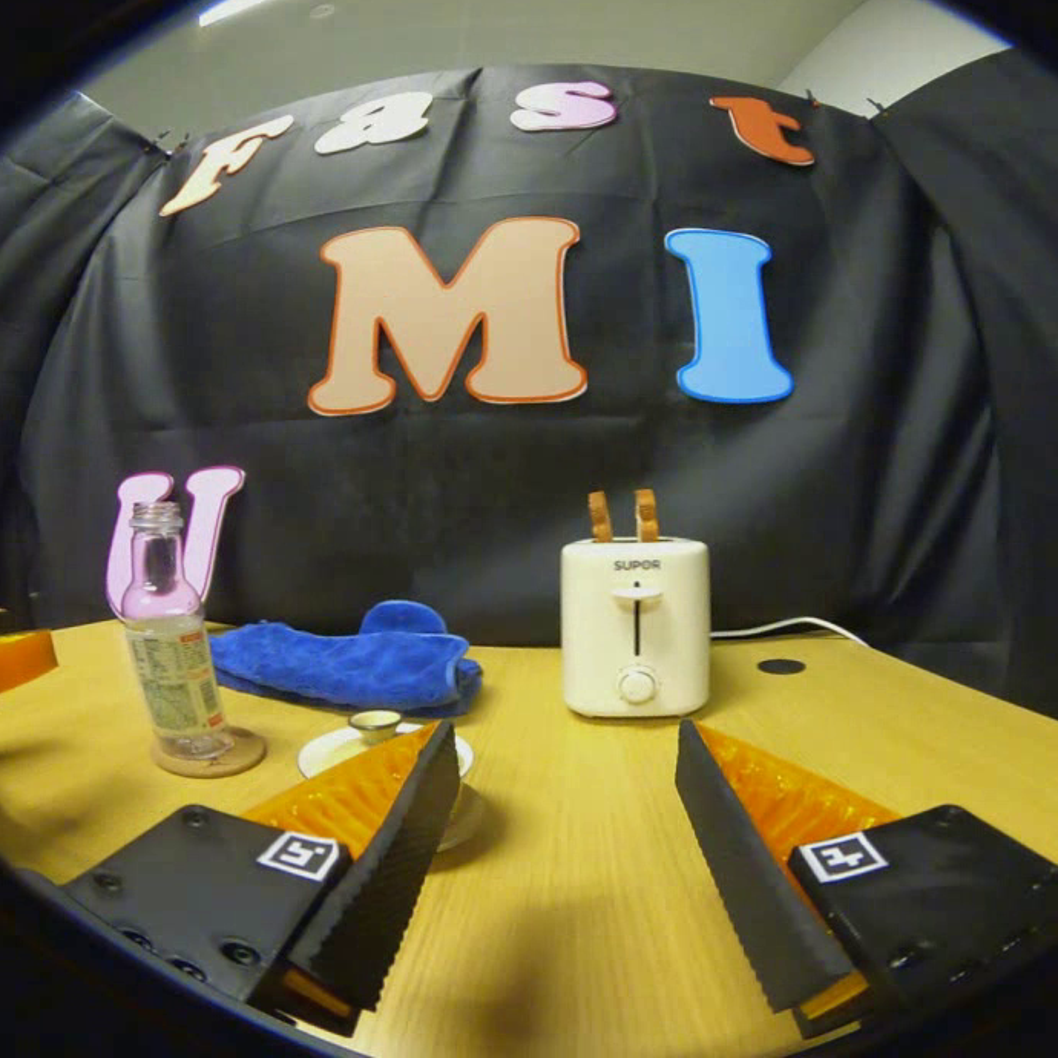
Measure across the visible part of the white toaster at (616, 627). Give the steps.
Physical span ≈ 13.0 cm
Endpoints: (561, 627), (709, 627)
Apparent span = 709 - 561 = 148 px
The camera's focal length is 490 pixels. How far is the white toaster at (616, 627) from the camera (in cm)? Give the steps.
Distance from the camera = focal length × physical span / apparent span = 490 × 13.0 / 148 = 43.0 cm
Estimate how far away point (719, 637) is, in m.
0.684
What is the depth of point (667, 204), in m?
0.660
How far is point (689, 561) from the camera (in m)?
0.408
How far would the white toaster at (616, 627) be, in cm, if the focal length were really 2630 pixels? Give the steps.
Distance from the camera = focal length × physical span / apparent span = 2630 × 13.0 / 148 = 231.0 cm
